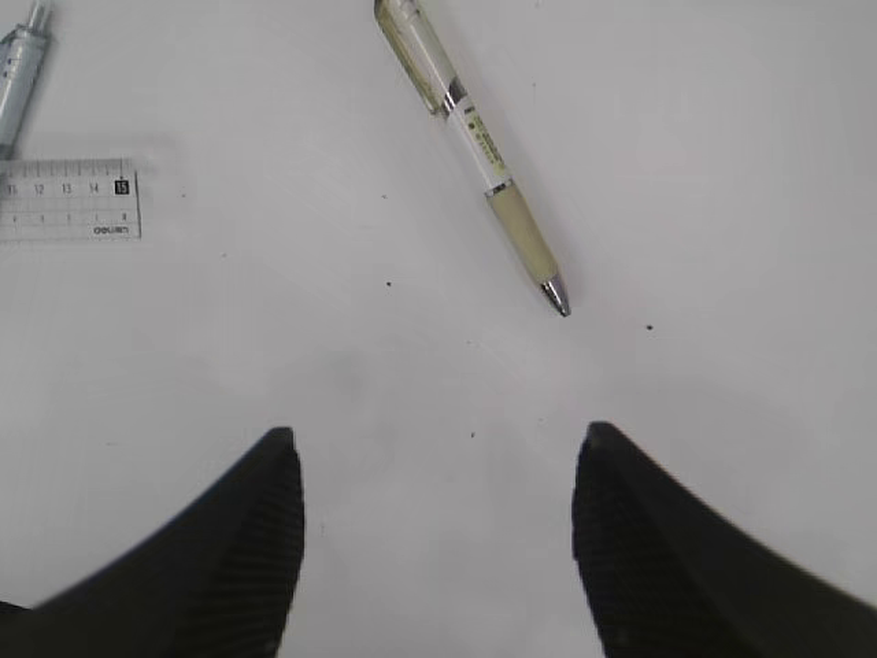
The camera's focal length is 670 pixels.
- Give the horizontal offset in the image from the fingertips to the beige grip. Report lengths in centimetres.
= 3.0 to the right
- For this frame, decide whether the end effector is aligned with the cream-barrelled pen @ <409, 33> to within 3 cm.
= no
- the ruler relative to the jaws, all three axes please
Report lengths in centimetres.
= 13.5 to the left, 0.7 up, 14.1 forward
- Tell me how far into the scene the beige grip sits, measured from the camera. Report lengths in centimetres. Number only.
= 24.2
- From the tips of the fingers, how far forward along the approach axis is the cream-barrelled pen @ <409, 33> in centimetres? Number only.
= 15.3
